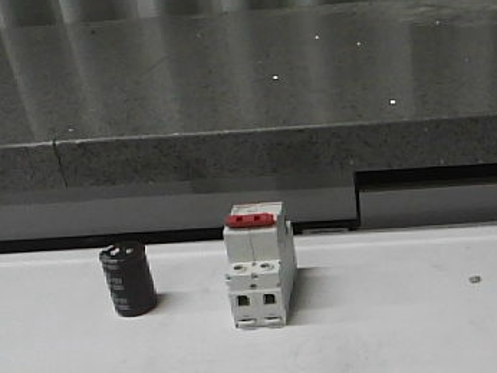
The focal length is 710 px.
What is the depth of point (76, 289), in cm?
54.9
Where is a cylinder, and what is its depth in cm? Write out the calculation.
Location: (124, 263)
Endpoints: (118, 242), (140, 313)
Apparent size = sqrt((140 - 118)^2 + (313 - 242)^2) = 74 px
Physical size ≈ 5.3 cm
Depth = focal length * physical size / apparent size = 710 * 5.3 / 74 = 50.9 cm
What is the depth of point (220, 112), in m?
0.604
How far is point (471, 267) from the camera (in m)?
0.529
